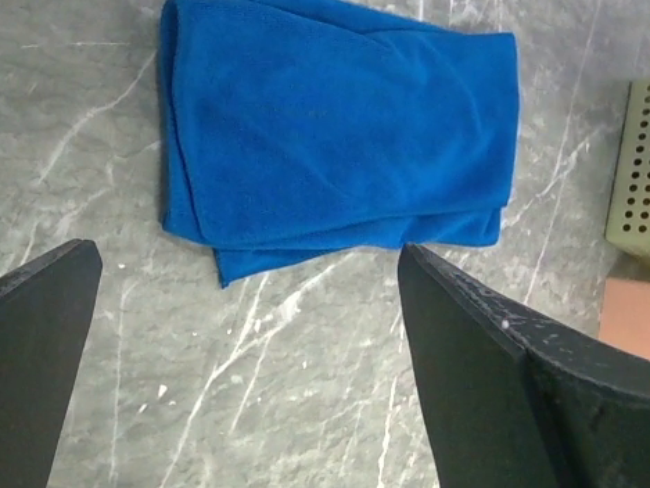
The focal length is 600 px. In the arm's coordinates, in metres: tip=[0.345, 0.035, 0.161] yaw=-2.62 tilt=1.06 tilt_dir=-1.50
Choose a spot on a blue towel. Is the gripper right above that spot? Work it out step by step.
Blue towel: at (343, 107)
Going straight down, the gripper lands at: (46, 220)
Gap right in the image ≈ 0.175 m
Gap up in the image ≈ 0.066 m
Image right, in the arm's axes = (cos(yaw), sin(yaw)) = (cos(-2.62), sin(-2.62)) = (-0.867, -0.498)
Image up, in the arm's axes = (-sin(yaw), cos(yaw)) = (0.498, -0.867)
Move = gap right × image right + gap up × image up = 0.175 × (-0.867, -0.498) + 0.066 × (0.498, -0.867) = (-0.119, -0.144) m
New position = tip + move = (0.345, 0.035) + (-0.119, -0.144) = (0.226, -0.109) m
Length of the move = √((-0.119)² + (-0.144)²) = 0.187 m
Lined up (within 0.02 m)? 0.187 ≥ 0.02, so no
